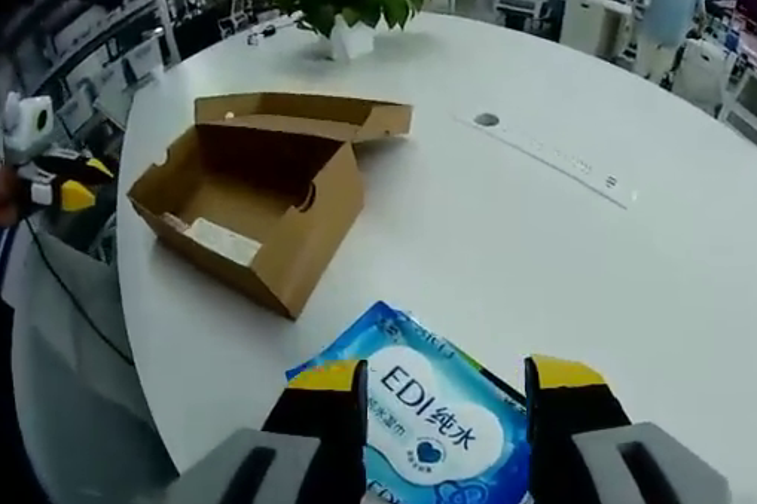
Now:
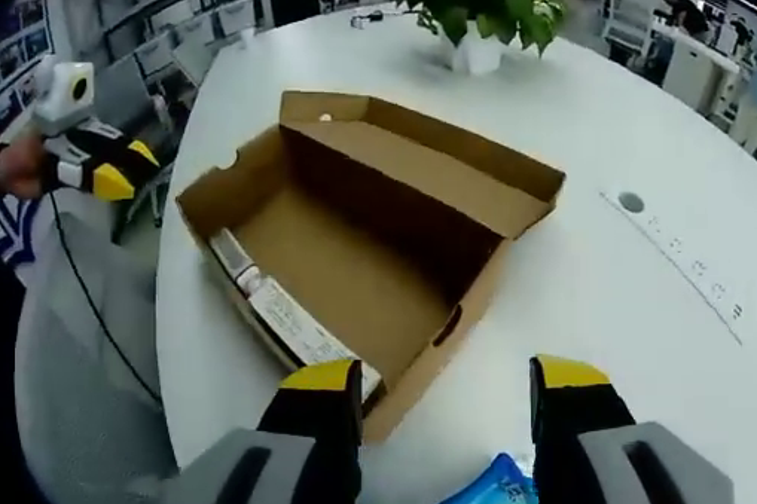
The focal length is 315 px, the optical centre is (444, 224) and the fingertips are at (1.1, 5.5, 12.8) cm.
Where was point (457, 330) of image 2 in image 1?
[324, 211]
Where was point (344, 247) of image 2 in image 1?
[255, 201]
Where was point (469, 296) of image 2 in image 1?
[320, 177]
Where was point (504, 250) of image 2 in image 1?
[361, 165]
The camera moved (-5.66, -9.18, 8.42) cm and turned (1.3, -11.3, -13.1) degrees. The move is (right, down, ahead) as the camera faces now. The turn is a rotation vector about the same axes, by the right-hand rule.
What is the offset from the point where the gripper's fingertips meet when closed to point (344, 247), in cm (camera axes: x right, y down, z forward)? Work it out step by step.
In image 1: (255, 201)
Lens distortion: too large to triangulate
Depth: about 30.7 cm
Right of the camera: about -10.2 cm
Down from the camera: about 2.4 cm
From the fingertips = (right, down, depth) - fingertips = (-10.2, 2.4, 30.7) - (1.1, 5.5, 12.8) = (-11.3, -3.1, 17.9) cm
Is that point where the fingertips would close? no
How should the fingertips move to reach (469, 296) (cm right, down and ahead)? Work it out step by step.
In image 1: (320, 177)
Lens distortion: small
Corrected for the turn = (320, 177) rotated by (-1.3, 11.3, 13.1) degrees = (399, 168)
Shift in y = 168 - 296 = -128 px
Pixels from centre = 168 - 224 = -56 px
Depth = (focal length * move down - pixels from centre * move ahead) / shift = (315 * (-9.18) - (-56) * 8.42) / (-128) = (-2891.7 - (-471.52)) / (-128) = -2420.18 / (-128) = 18.9 cm
Right of the camera: about 1.5 cm
Down from the camera: about 4.5 cm
From the fingertips = (right, down, depth) - fingertips = (1.5, 4.5, 18.9) - (1.1, 5.5, 12.8) = (0.4, -1.0, 6.1) cm
Is that point where the fingertips would close? no
